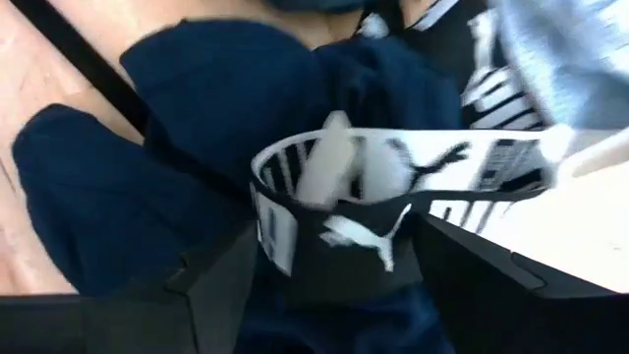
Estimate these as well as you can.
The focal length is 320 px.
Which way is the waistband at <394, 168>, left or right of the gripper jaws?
Right, as far as I can tell.
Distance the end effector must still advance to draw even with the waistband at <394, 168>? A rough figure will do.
The waistband at <394, 168>: 11 millimeters.
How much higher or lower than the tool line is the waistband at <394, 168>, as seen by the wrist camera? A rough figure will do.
Looks like 19 millimeters up.
